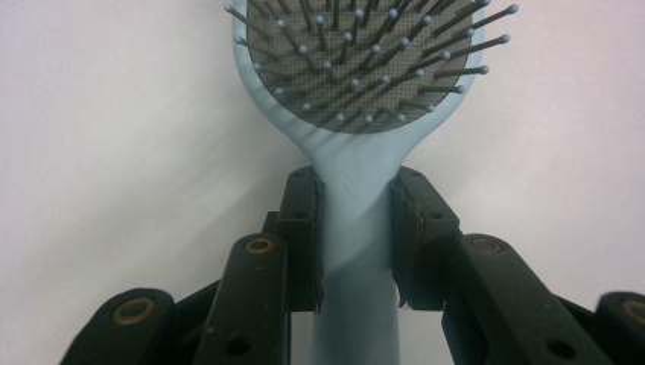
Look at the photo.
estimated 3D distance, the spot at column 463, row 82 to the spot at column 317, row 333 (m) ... 0.08
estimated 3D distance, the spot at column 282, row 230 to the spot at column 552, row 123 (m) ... 0.14
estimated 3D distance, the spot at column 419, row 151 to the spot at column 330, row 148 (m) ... 0.07
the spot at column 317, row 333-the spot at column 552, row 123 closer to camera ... spot at column 317, row 333
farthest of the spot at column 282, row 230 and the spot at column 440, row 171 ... spot at column 440, row 171
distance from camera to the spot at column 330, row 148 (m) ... 0.09
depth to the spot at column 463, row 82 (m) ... 0.08
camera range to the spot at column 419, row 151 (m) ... 0.15
